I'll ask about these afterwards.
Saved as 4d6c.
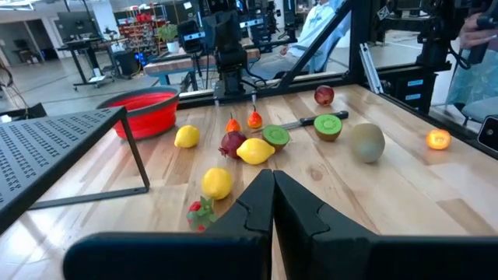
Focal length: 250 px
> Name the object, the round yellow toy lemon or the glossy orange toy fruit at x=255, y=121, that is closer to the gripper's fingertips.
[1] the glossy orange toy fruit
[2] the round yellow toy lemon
[2]
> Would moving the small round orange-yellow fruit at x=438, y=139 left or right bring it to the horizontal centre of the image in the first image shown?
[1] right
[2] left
[2]
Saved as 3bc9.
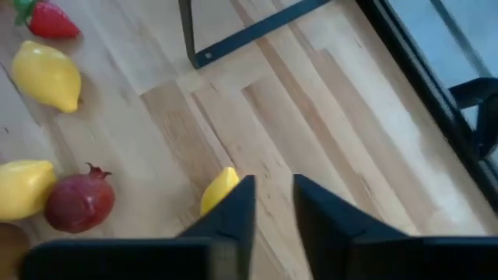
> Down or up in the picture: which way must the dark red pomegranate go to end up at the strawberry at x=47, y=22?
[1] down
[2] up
[2]
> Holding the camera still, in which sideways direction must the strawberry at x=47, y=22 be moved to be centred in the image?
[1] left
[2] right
[2]
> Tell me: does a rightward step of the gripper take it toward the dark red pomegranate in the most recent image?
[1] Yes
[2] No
[2]
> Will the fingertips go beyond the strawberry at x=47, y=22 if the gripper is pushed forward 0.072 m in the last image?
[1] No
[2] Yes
[1]
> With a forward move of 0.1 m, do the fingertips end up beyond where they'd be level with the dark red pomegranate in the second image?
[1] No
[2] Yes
[2]
